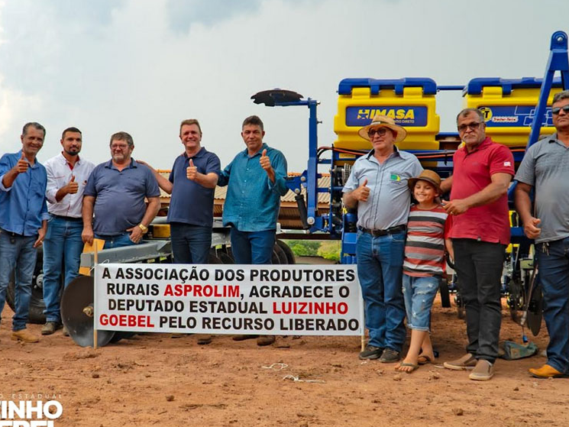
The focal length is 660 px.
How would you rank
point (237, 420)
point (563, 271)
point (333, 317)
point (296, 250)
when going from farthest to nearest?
point (296, 250) > point (333, 317) > point (563, 271) > point (237, 420)

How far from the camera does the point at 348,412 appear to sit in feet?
12.6

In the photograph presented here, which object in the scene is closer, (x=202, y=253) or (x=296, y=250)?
(x=202, y=253)

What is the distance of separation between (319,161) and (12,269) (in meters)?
3.12

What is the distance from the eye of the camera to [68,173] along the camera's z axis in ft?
23.0

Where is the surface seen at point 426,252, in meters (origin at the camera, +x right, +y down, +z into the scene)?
(1.09, 0.30, 5.08)

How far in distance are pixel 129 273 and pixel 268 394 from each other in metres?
2.34

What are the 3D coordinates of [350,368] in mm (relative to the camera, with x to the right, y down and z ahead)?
(513, 1197, 5113)

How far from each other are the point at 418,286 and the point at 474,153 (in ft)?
3.60

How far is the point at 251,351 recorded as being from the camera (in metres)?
5.83

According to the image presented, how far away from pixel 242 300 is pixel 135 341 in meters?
1.33

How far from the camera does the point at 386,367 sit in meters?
5.16

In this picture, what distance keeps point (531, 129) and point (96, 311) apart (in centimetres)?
409

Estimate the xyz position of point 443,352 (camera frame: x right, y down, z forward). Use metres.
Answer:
(1.40, 1.23, 5.86)

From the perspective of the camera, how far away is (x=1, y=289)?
6246mm

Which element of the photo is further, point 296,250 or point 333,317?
point 296,250

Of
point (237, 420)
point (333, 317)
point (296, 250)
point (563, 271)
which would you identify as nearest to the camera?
point (237, 420)

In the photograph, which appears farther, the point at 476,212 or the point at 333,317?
the point at 333,317

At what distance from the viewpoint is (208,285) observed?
19.7 feet

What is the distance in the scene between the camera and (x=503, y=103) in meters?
5.99

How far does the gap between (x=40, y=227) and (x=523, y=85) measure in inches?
187

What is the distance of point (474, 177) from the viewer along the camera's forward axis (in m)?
4.89

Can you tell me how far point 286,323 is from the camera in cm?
588
